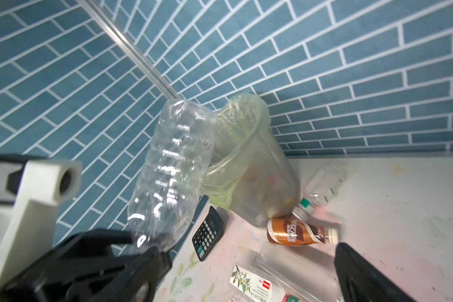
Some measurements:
Looking at the picture, would you say the brown bottle is left or right of the black calculator?
=> right
If someone dragged the black calculator to the brown bottle, would that drag bring the object closer to the camera or farther from it?
=> closer
